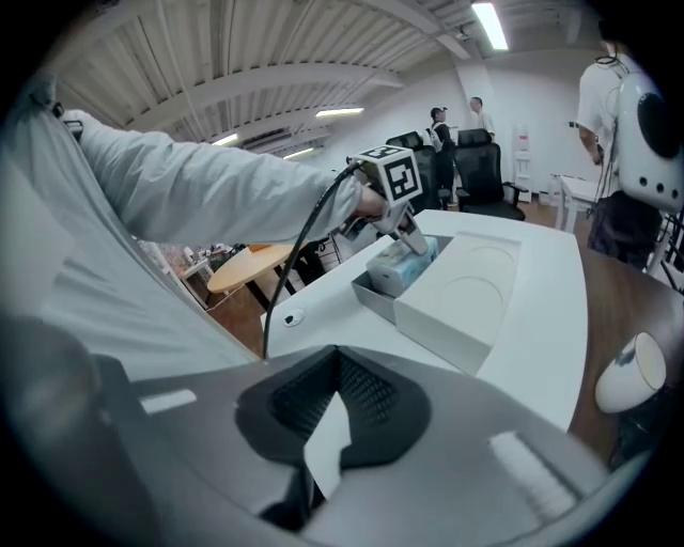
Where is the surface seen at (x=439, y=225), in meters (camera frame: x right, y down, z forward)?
(0.353, -0.158, 0.518)

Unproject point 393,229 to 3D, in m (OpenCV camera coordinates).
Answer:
(0.077, -0.060, 0.229)

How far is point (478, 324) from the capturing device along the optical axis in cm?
15.3

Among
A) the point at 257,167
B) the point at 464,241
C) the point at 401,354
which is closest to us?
the point at 257,167

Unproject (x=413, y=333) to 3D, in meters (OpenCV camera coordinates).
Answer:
(0.115, 0.104, 0.238)

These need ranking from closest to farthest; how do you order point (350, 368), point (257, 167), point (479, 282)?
point (350, 368)
point (257, 167)
point (479, 282)

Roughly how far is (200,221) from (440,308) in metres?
0.34

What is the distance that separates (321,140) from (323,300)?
592.4 centimetres

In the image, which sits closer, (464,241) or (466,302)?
(466,302)

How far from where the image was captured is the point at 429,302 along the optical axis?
0.688ft

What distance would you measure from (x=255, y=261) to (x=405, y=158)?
106.1cm

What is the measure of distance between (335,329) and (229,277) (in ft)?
3.20

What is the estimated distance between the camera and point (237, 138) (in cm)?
285.5

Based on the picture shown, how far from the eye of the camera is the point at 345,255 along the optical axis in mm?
2466

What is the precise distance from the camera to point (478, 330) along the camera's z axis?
0.482ft

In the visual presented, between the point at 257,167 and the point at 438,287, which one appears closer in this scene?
the point at 257,167

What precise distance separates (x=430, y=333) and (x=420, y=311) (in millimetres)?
39

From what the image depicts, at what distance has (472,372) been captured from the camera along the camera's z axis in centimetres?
16.2

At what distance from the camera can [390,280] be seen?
1.009 ft

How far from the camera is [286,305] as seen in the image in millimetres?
444

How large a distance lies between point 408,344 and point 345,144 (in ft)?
17.42

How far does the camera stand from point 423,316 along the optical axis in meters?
0.20

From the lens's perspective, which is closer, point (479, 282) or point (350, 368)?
point (350, 368)
